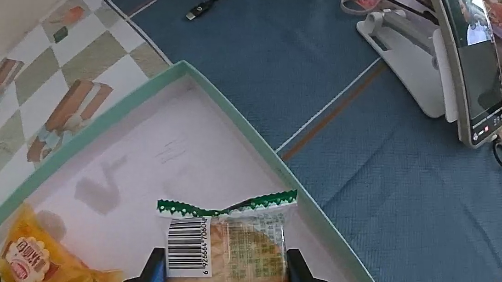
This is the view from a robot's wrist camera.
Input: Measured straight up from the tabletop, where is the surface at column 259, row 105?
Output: It's 0 mm up.
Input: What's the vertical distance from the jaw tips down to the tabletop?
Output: I'd estimate 41 mm.
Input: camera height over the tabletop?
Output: It's 174 mm up.
